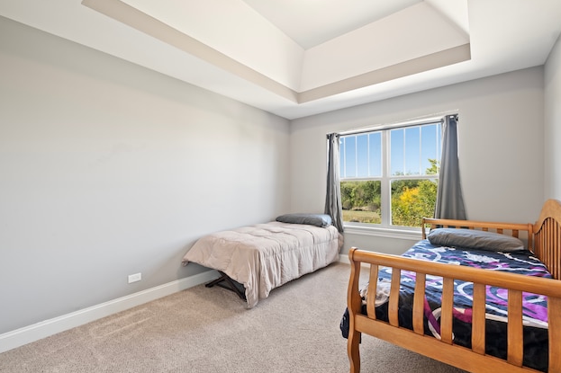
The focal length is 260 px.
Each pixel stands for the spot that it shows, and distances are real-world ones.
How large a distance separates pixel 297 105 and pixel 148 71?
1.93 metres

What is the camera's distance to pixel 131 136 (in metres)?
2.54

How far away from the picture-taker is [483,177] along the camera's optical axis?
2820mm

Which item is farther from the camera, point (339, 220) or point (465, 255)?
point (339, 220)

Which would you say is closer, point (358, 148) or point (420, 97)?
point (420, 97)

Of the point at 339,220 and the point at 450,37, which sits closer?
the point at 450,37

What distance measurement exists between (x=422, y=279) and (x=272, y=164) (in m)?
3.12

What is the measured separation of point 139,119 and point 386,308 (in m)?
2.70

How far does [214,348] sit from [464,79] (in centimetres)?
362

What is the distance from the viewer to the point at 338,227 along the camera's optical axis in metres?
3.92

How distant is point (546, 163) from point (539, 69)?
94 centimetres

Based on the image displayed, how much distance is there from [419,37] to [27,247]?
3930 millimetres

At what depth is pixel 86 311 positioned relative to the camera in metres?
2.25

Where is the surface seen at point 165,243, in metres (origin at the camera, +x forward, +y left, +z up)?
(2.81, 1.26, -0.62)

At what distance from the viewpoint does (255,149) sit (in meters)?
3.88

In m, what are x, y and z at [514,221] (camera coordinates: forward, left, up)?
(2.66, -2.45, -0.37)

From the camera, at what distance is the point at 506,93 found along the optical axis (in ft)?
8.81

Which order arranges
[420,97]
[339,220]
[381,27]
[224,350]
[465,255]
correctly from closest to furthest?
[224,350]
[465,255]
[381,27]
[420,97]
[339,220]

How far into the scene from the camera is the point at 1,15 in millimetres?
1865

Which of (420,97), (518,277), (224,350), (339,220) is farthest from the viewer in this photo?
(339,220)

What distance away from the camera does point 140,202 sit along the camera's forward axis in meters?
2.62

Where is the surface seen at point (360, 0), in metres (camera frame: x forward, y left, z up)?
(2.40, -0.75, 1.75)

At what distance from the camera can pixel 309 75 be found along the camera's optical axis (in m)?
3.44
